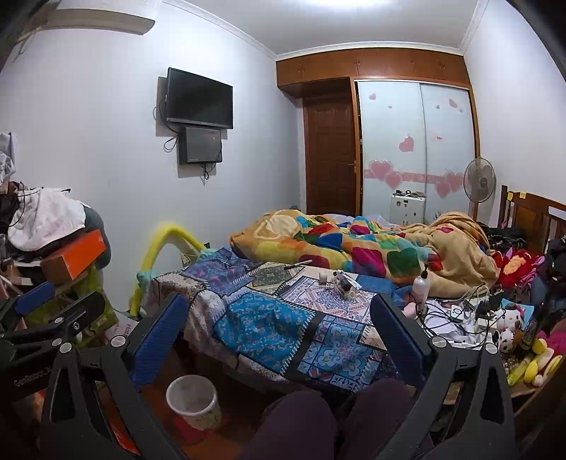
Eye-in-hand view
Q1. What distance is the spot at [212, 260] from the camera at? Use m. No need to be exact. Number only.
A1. 0.94

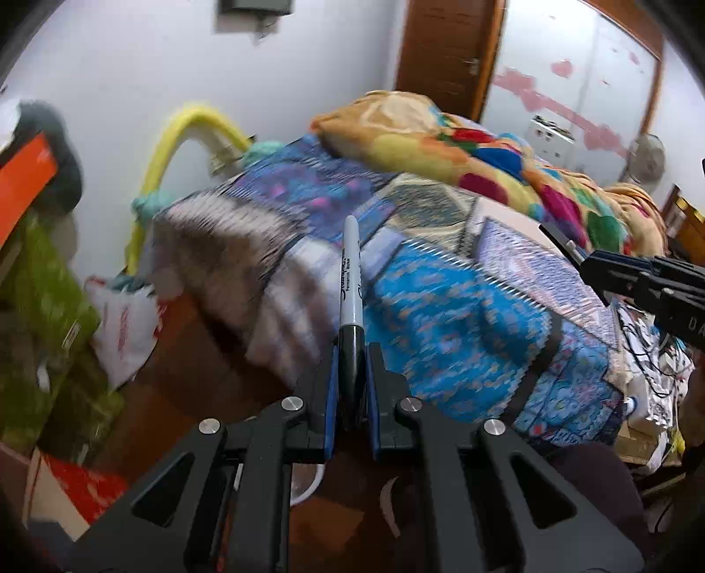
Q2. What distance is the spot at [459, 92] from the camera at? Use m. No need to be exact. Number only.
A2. 2.03

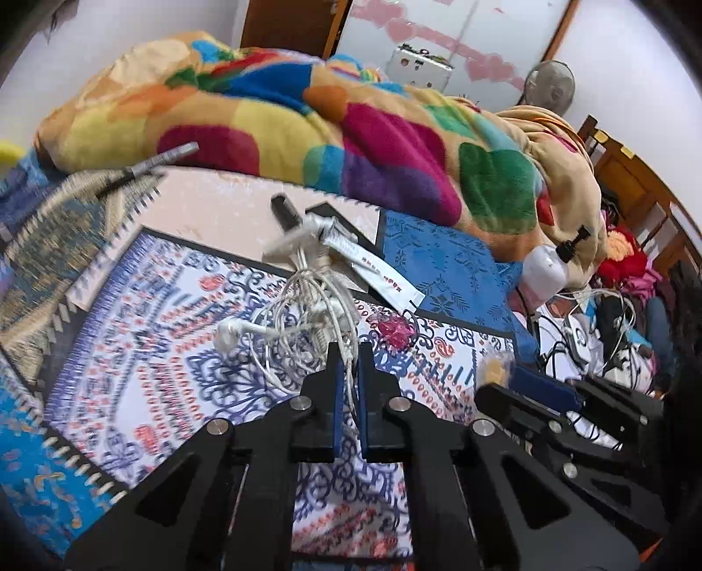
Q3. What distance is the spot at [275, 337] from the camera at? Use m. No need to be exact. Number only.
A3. 0.14

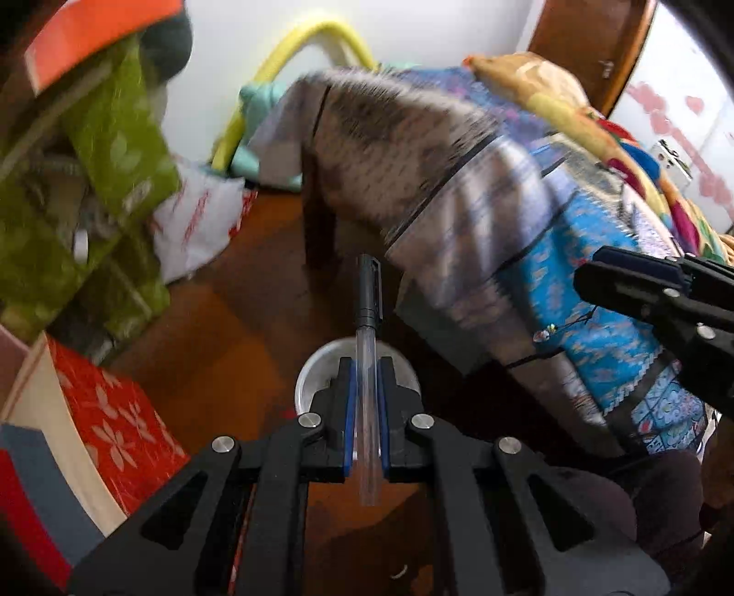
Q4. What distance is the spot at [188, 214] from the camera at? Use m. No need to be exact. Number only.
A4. 0.56

